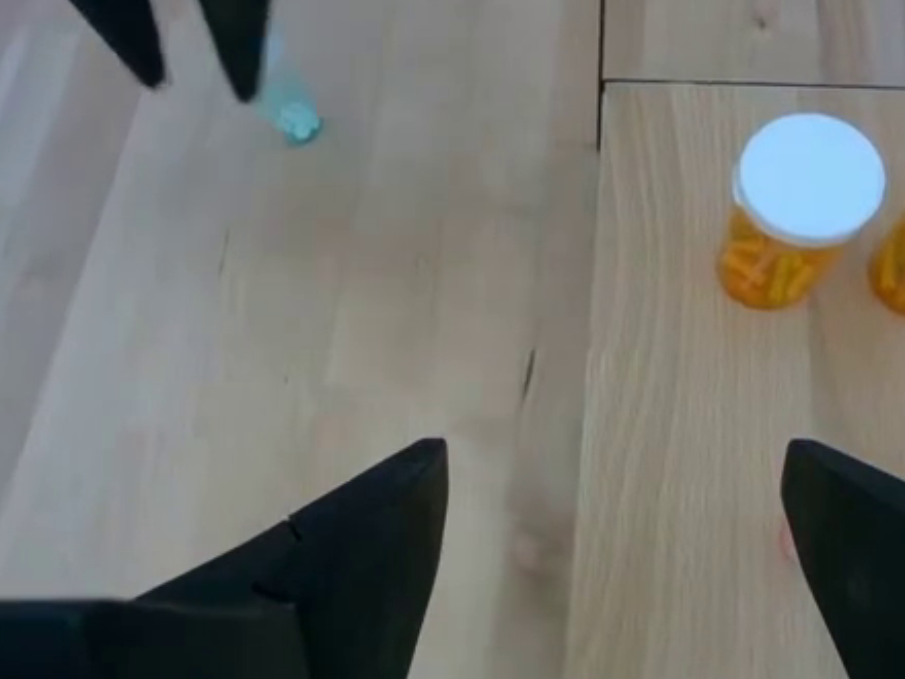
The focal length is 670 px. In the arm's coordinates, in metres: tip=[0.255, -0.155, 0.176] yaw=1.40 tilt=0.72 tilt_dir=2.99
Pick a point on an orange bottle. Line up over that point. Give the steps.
Orange bottle: at (809, 171)
Where the gripper would land: (590, 560)
Error right in the picture ≈ 0.069 m
Error up in the picture ≈ 0.110 m
Picture right, in the arm's axes = (cos(yaw), sin(yaw)) = (cos(1.40), sin(1.40)) = (0.170, 0.985)
Picture up, in the arm's axes = (-sin(yaw), cos(yaw)) = (-0.985, 0.170)
Move = error right * picture right + error up * picture up = 0.069 * (0.170, 0.985) + 0.110 * (-0.985, 0.170) = (-0.097, 0.087) m
Goal = tip + move = (0.255, -0.155) + (-0.097, 0.087) = (0.158, -0.068) m
Distance to move = sqrt((-0.097)^2 + 0.087^2) = 0.130 m
Lined up before the move (within 0.02 m)? 0.130 >= 0.02, so no
